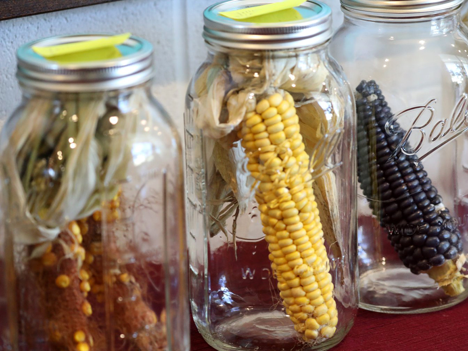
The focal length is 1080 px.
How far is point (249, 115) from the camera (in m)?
0.760
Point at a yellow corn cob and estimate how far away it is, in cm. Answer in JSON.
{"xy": [291, 214], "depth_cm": 77.5}
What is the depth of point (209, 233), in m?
0.824
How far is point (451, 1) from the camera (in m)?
0.841
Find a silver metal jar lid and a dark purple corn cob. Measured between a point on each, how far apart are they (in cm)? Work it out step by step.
Silver metal jar lid: pixel (85, 70), depth: about 68.3 cm
Dark purple corn cob: pixel (401, 189), depth: about 86.0 cm
Offset across the image: about 23.1 cm
Depth offset = 86.0 - 68.3 = 17.7 cm
Total distance = sqrt(offset across the image^2 + depth offset^2) = sqrt(23.1^2 + 17.7^2) = 29.1 cm
